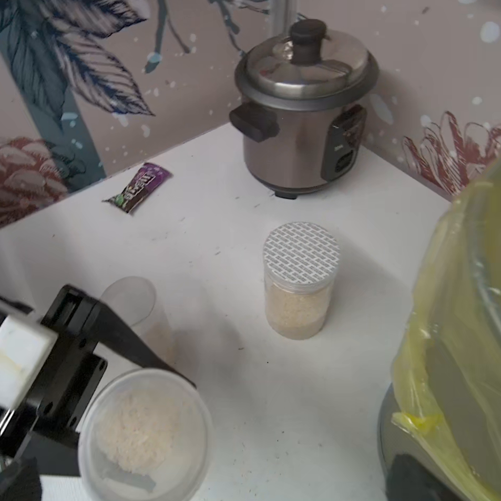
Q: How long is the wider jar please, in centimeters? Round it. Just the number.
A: 14
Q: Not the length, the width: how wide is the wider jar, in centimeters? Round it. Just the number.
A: 7
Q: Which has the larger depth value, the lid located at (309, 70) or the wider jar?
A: lid
